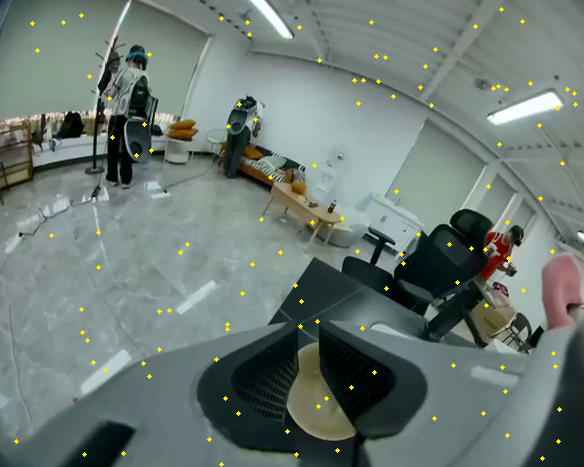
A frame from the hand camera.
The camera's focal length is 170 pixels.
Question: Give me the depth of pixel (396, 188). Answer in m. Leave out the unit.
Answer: 2.88

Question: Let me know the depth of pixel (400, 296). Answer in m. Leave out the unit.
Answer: 1.00

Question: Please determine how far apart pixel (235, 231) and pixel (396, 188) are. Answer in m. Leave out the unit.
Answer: 2.94

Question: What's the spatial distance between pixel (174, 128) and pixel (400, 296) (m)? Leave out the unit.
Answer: 3.88

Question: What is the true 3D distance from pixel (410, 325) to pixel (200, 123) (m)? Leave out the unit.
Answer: 4.56

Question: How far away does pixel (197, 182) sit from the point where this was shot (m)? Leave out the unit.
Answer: 2.41

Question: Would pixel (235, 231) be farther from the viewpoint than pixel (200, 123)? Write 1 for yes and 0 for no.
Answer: 0

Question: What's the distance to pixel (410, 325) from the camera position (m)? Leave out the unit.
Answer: 0.35

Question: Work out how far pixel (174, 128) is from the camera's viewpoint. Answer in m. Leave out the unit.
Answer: 2.46

